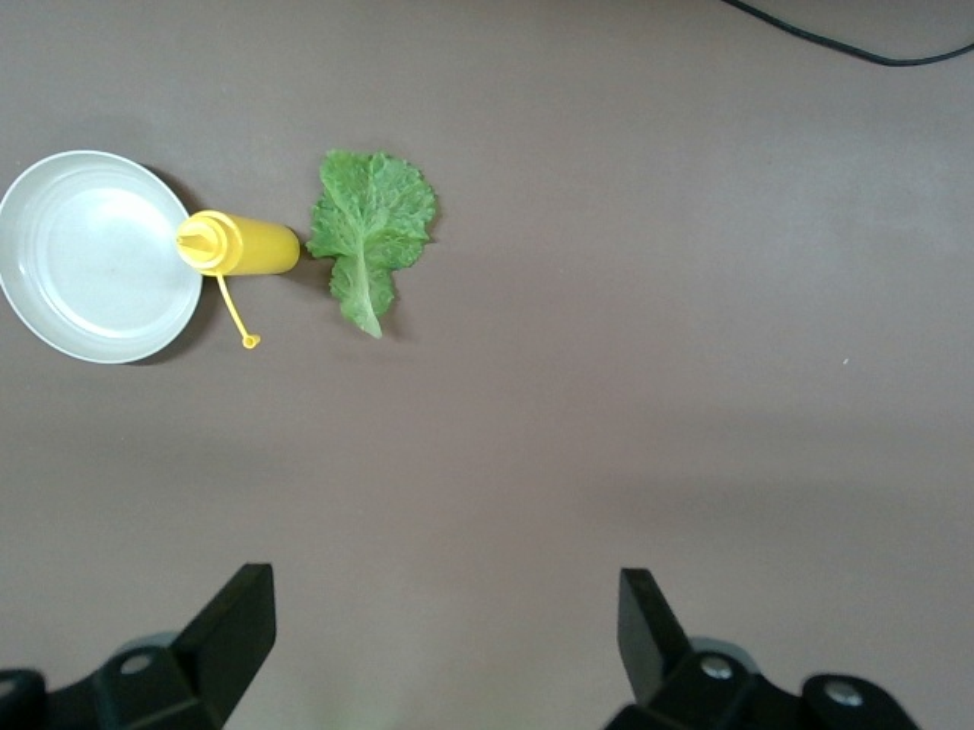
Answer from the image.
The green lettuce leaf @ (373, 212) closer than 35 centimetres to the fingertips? Nope.
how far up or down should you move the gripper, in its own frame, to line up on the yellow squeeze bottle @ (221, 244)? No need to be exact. Move the gripper 12 centimetres up.
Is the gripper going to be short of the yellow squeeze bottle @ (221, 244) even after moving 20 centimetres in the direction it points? Yep.
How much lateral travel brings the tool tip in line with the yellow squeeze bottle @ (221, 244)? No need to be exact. About 18 centimetres left, I think.
